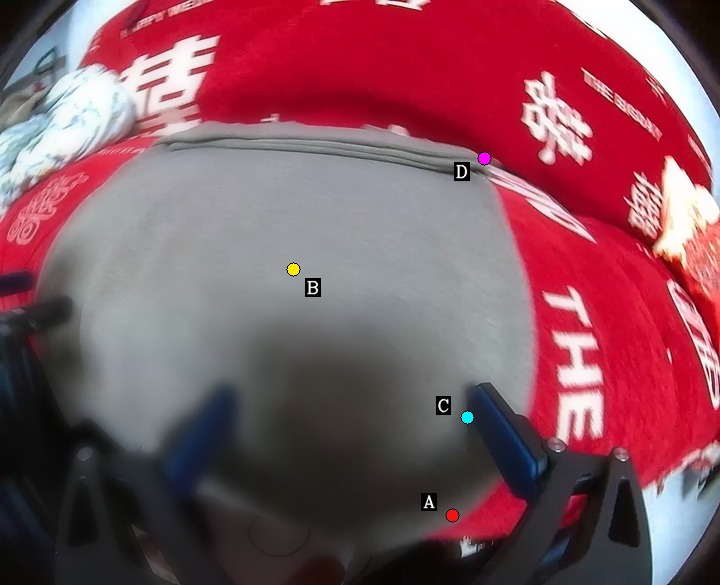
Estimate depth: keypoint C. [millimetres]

Roughly 105 mm.

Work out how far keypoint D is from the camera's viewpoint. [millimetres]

I'd say 430 mm.

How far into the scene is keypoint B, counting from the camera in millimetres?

Around 139 mm.

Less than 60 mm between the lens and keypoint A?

No

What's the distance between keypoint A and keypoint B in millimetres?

I get 137 mm.

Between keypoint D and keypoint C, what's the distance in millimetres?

Around 505 mm.

